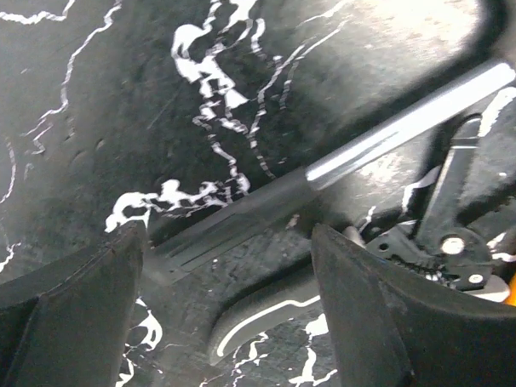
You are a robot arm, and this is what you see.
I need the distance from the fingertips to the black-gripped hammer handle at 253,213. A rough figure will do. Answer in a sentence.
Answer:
Distance is 2 centimeters.
